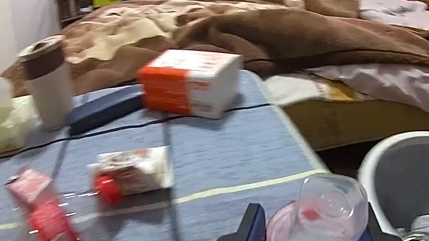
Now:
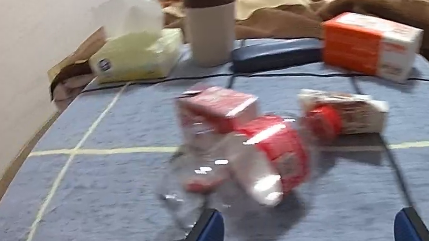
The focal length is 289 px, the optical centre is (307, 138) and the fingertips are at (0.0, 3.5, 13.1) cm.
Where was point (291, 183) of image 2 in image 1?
out of view
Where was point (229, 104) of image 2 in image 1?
[32, 189]
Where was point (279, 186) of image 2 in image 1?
out of view
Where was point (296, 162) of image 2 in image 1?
[66, 239]
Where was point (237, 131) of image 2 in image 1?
[31, 215]
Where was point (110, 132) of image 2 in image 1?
out of view
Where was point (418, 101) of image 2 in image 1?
[227, 138]
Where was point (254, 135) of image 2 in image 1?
[35, 222]
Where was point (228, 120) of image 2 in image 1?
[30, 204]
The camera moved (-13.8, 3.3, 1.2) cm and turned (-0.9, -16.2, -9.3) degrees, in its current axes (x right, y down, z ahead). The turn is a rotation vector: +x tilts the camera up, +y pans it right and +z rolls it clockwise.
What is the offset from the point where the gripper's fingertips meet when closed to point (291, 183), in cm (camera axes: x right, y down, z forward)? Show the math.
Same point in image 1: out of view, so can't triangulate
Depth by eye ≈ 19.2 cm
Right of the camera = (x - centre x) × depth / focal length = (291 - 307) × 19.2 / 289 = -1.1 cm
Down from the camera = (y - centre y) × depth / focal length = (183 - 138) × 19.2 / 289 = 3.0 cm
From the fingertips = (right, down, depth) - fingertips = (-1.1, 3.0, 19.2) - (0.0, 3.5, 13.1) = (-1.1, -0.5, 6.1) cm
Would closing now pinch that exact spot? no
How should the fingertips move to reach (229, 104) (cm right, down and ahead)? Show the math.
Same point in image 1: (32, 189)
Lens distortion: too large to triangulate
Depth by eye ≈ 22.2 cm
Right of the camera ≈ -6.2 cm
Down from the camera ≈ -2.7 cm
From the fingertips = (right, down, depth) - fingertips = (-6.2, -2.7, 22.2) - (0.0, 3.5, 13.1) = (-6.2, -6.2, 9.1) cm
Would closing now pinch that exact spot? no
